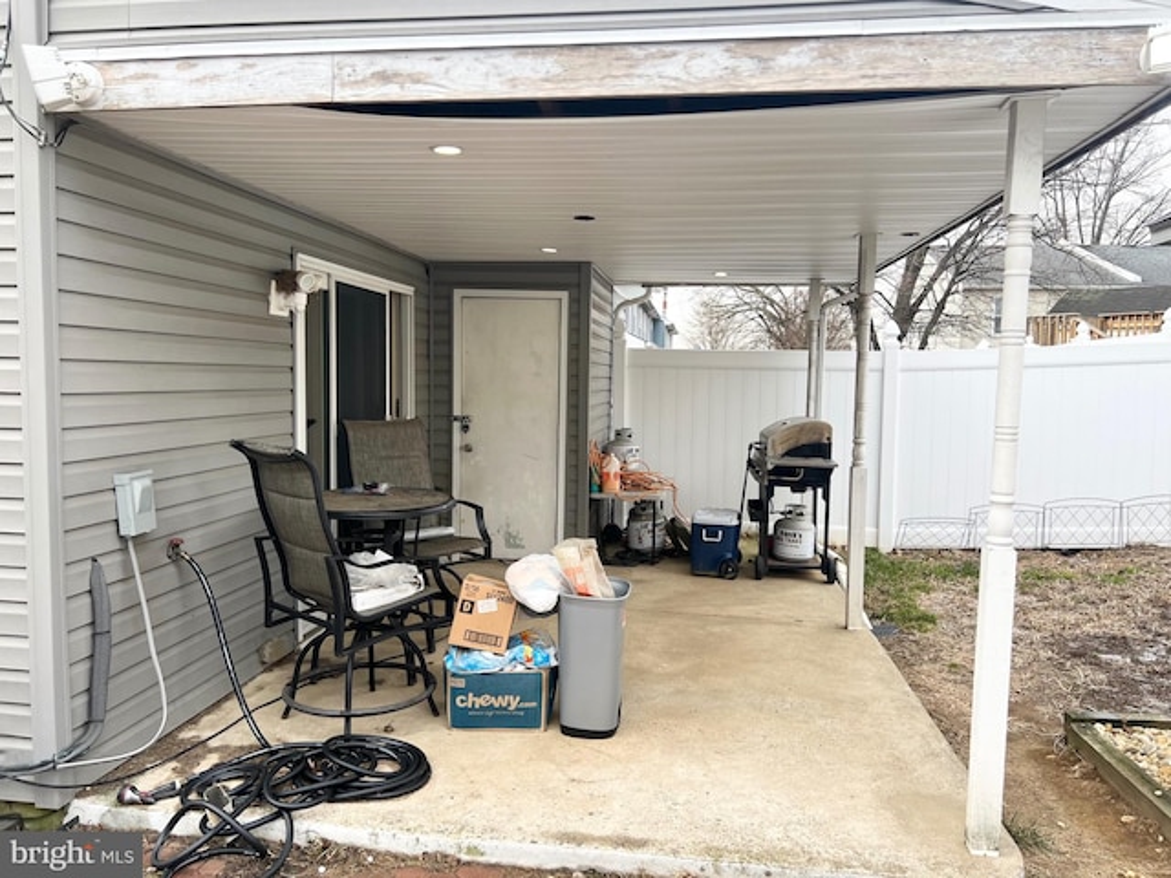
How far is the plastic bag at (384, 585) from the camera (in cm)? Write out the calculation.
Edge pixels: (350, 590), (423, 576)
Actual size: about 31.1 cm
Apparent size = sqrt((423 - 350)^2 + (590 - 576)^2) = 74 px
Focal length: about 820 px
Distance from the camera = focal length * actual size / apparent size = 820 * 31.1 / 74 = 344.6 cm
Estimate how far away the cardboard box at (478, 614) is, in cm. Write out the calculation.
Edge pixels: (491, 577), (475, 650)
Actual size: about 29.0 cm
Apparent size = sqrt((491 - 475)^2 + (650 - 577)^2) = 75 px
Distance from the camera = focal length * actual size / apparent size = 820 * 29.0 / 75 = 317.1 cm
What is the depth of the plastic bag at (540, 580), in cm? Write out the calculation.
Edge pixels: (524, 556), (551, 612)
Actual size: about 24.7 cm
Apparent size = sqrt((551 - 524)^2 + (612 - 556)^2) = 62 px
Distance from the camera = focal length * actual size / apparent size = 820 * 24.7 / 62 = 326.7 cm
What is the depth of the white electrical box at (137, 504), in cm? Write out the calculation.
Edge pixels: (132, 472), (138, 537)
Actual size: about 22.8 cm
Apparent size = sqrt((138 - 132)^2 + (537 - 472)^2) = 65 px
Distance from the camera = focal length * actual size / apparent size = 820 * 22.8 / 65 = 287.6 cm
